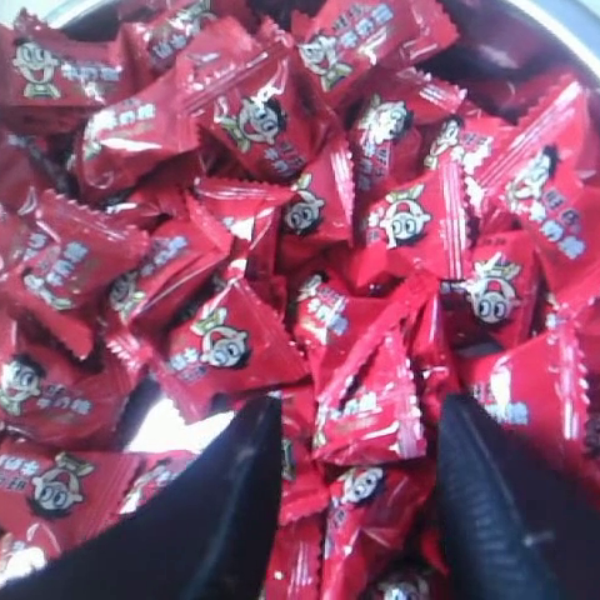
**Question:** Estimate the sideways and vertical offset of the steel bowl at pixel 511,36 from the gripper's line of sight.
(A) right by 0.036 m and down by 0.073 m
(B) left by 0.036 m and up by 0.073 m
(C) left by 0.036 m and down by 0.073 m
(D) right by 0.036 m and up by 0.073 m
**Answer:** D

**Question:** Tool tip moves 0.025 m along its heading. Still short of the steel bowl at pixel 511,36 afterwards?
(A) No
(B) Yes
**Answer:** B

